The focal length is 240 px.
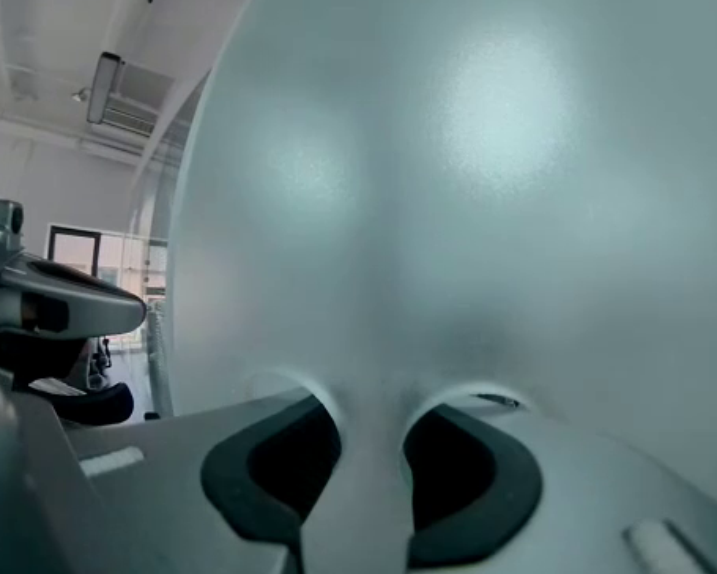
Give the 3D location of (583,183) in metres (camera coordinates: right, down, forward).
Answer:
(0.251, -0.113, 0.183)

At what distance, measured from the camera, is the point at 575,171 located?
187 mm

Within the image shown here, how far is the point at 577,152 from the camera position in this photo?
182mm

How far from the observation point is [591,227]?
7.23 inches

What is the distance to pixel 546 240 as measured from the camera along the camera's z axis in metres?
0.208

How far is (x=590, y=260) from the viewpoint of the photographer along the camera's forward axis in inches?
7.34

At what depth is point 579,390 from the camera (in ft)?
0.627

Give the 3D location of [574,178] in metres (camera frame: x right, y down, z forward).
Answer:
(0.242, -0.119, 0.189)

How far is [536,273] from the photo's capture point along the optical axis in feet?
0.700

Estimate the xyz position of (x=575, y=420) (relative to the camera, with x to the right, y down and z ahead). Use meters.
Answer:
(0.242, 0.159, 0.190)

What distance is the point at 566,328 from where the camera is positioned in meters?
0.199

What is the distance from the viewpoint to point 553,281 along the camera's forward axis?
205 mm
